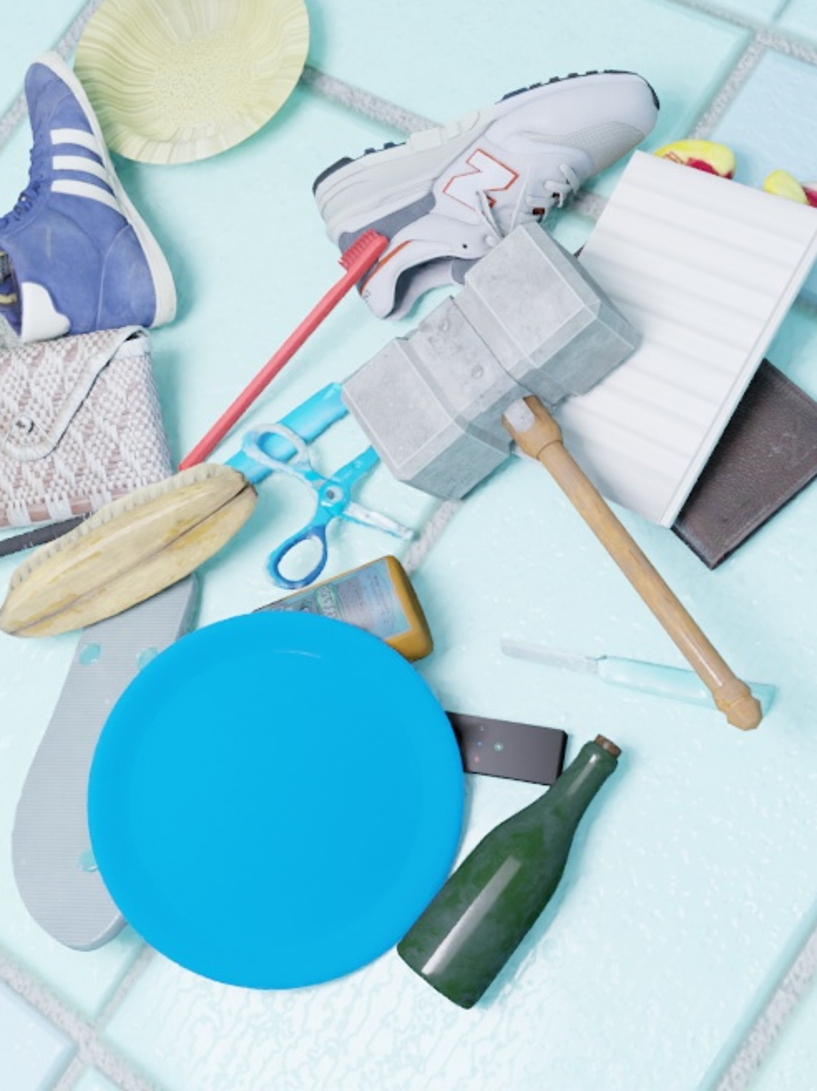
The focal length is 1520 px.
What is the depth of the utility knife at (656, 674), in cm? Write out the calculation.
Opposite edges: (501, 650), (773, 702)
True size across the view: about 16.7 cm
Size in pixels = sqrt((773 - 501)^2 + (702 - 650)^2) = 277 px
Distance from the camera = focal length * true size / size in pixels = 1520 * 16.7 / 277 = 91.6 cm
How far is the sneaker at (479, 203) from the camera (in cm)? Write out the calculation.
Opposite edges: (338, 247), (645, 79)
True size across the view: about 23.3 cm
Size in pixels = sqrt((645 - 338)^2 + (247 - 79)^2) = 350 px
Distance from the camera = focal length * true size / size in pixels = 1520 * 23.3 / 350 = 101.2 cm
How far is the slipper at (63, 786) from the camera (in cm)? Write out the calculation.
Opposite edges: (181, 581), (94, 951)
True size across the view: about 24.5 cm
Size in pixels = sqrt((181 - 94)^2 + (951 - 581)^2) = 380 px
Distance from the camera = focal length * true size / size in pixels = 1520 * 24.5 / 380 = 98.0 cm
